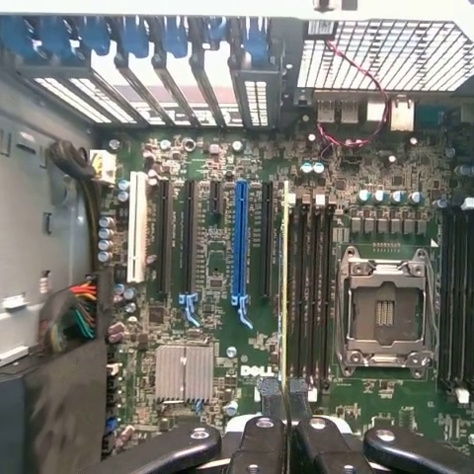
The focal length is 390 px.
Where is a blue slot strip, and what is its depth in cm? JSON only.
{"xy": [240, 300], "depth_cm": 30.3}
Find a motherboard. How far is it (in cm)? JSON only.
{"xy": [378, 316], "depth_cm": 31.2}
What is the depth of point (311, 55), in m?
0.231
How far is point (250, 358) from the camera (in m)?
0.316
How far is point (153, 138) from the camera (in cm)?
32.0
